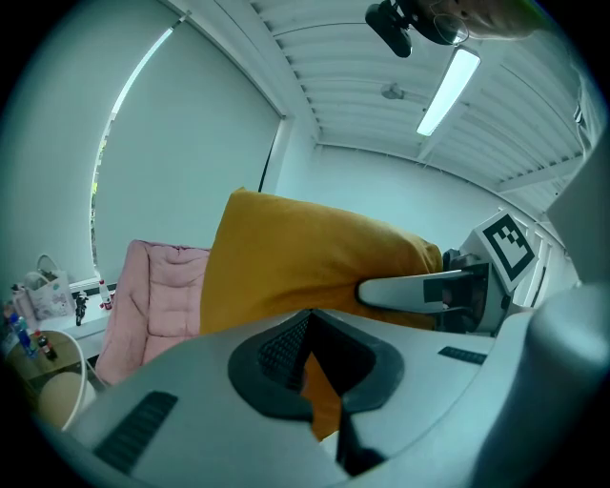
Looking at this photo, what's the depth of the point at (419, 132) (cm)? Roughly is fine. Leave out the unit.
119
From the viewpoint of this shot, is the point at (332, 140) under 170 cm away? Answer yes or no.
no
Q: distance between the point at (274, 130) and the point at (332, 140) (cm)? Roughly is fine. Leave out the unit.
123
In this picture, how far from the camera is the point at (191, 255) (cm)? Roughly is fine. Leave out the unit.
71
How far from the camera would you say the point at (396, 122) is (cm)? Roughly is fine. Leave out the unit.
154
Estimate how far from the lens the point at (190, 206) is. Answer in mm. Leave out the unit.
1036
